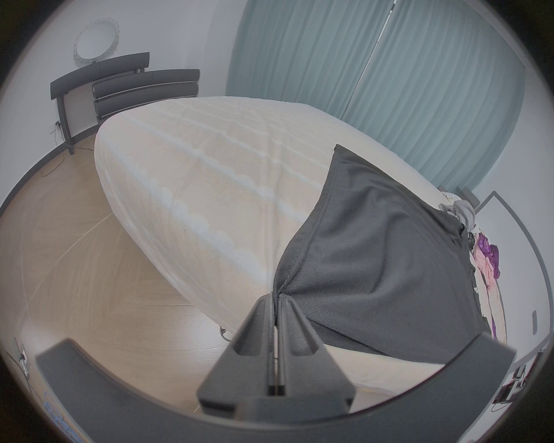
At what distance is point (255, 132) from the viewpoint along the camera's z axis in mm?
284

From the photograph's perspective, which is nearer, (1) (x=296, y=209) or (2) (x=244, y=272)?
(2) (x=244, y=272)

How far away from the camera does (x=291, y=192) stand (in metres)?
0.19

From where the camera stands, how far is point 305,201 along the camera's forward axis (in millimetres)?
186

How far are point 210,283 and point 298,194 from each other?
145 millimetres

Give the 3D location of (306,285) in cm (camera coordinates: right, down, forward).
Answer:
(2.3, 5.0, 11.1)

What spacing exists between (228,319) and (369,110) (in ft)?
5.92

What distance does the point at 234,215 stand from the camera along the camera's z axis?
0.469 feet

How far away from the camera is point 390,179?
0.34m

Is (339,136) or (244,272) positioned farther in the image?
(339,136)

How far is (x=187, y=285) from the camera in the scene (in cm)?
18.6

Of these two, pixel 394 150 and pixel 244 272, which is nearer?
pixel 244 272

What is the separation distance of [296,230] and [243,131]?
242mm

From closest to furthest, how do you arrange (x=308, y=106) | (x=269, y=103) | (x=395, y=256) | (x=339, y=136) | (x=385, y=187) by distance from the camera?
(x=395, y=256) → (x=385, y=187) → (x=339, y=136) → (x=269, y=103) → (x=308, y=106)

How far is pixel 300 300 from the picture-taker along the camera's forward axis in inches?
4.21

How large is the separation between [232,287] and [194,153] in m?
0.18

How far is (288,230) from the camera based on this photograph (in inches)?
5.88

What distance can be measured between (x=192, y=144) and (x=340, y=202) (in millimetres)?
236

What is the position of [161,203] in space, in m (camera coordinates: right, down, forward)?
(-0.124, -0.020, 0.136)

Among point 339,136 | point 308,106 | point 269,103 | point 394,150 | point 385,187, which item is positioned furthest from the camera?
point 394,150

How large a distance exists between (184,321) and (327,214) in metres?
0.52

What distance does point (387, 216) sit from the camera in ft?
0.66

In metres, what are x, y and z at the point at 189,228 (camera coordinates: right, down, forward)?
(-0.083, 0.007, 0.130)
